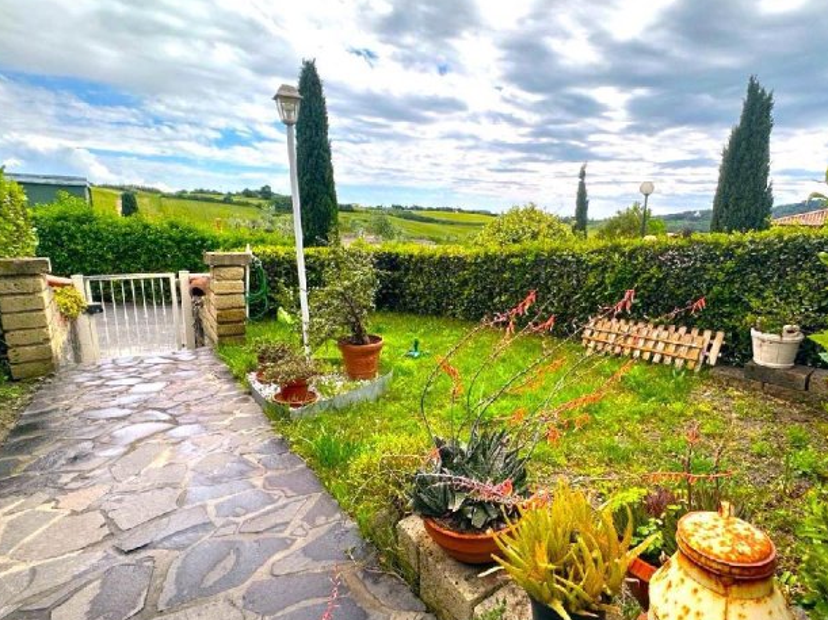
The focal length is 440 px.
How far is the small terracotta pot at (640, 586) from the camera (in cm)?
160.6
